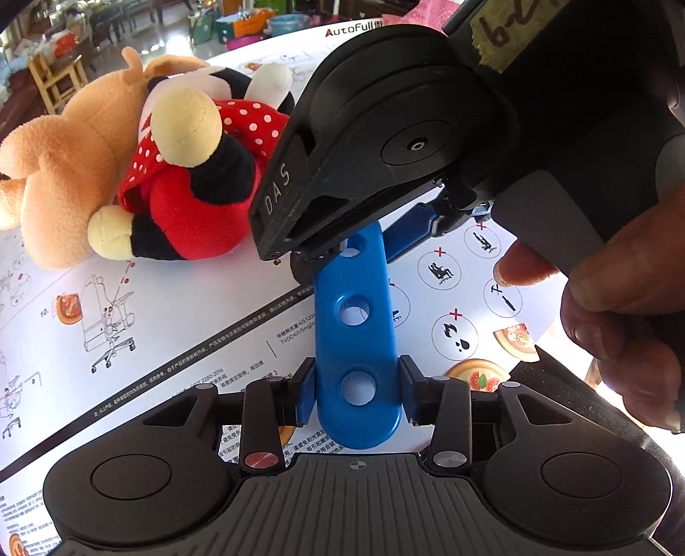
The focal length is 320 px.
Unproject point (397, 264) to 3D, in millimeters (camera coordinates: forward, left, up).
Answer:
(207, -27, 17)

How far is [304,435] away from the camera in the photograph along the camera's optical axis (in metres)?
0.152

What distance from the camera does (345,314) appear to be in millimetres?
163

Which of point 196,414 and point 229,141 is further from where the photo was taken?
point 229,141

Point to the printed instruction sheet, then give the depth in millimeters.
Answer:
[179,324], 175 millimeters

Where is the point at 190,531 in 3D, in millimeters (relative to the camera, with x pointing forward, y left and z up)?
(38, 28, -41)

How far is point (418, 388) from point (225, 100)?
0.177 meters

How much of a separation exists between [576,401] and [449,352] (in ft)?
0.320

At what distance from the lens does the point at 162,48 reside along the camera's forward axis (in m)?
1.833

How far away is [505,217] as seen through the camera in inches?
3.40

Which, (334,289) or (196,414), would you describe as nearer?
(196,414)

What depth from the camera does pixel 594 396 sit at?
0.165 meters

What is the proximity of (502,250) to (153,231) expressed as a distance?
0.237 meters

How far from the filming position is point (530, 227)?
0.261 ft

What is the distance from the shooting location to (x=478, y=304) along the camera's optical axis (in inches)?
7.76

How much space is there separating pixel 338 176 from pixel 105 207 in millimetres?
175

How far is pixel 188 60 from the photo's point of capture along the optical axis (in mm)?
191
